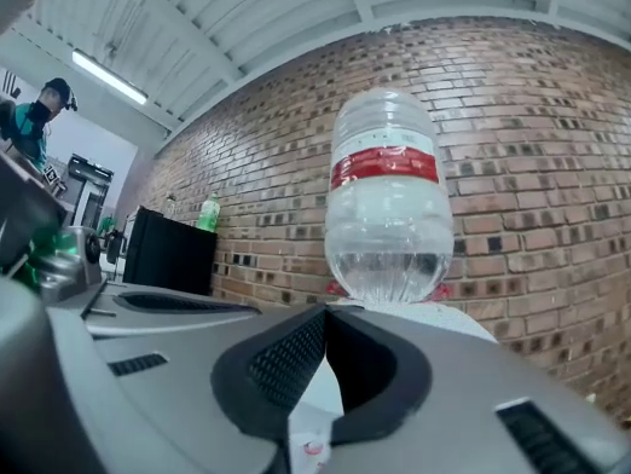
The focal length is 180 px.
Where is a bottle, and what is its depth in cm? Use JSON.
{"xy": [388, 218], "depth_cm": 25.1}
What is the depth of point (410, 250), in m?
0.237
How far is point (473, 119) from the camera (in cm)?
51.7
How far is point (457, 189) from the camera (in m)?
0.487
